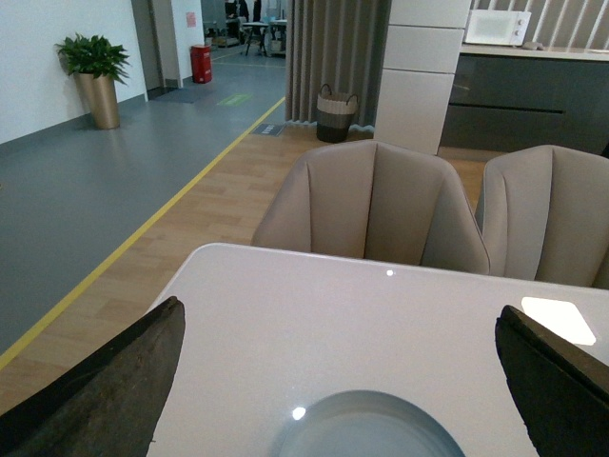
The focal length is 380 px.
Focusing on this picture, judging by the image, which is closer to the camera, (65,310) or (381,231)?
(381,231)

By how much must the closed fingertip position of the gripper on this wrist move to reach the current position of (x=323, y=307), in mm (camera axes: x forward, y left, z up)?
(528, -23, -102)

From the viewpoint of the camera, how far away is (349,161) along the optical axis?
0.812 m

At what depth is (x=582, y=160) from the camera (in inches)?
33.35

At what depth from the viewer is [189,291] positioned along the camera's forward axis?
0.656m

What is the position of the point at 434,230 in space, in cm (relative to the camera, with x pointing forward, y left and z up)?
(79.3, -27.3, 0.5)

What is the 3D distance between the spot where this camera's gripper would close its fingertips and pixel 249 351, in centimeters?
47.3

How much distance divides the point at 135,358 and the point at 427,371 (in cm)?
50.7

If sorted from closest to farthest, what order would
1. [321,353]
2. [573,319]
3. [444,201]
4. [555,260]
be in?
1. [321,353]
2. [573,319]
3. [444,201]
4. [555,260]

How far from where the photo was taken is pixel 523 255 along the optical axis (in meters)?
0.872

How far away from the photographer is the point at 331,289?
26.40 inches

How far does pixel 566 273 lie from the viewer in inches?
35.38

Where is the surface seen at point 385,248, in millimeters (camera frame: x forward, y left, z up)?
(848, -183, -32)

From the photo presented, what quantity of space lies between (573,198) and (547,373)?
3.125 feet

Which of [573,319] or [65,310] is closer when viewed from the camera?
[573,319]

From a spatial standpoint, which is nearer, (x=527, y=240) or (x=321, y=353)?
(x=321, y=353)

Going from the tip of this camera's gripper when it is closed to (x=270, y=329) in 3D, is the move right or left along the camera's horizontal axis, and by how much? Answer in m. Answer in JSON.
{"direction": "left", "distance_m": 0.059}

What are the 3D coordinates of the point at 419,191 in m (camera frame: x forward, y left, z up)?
(0.801, -0.244, 0.088)

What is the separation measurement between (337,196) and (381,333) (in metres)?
0.345

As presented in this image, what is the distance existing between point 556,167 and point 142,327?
3.257 ft

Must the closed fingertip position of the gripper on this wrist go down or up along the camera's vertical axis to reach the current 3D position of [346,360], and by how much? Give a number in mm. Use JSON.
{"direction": "down", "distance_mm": 156}

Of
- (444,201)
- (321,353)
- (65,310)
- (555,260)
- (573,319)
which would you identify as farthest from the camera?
(65,310)

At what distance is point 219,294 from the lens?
2.142 feet

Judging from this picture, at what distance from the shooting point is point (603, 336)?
591 mm

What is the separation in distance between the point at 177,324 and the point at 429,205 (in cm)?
76.8

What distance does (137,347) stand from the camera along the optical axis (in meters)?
0.077

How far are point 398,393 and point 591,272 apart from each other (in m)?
0.702
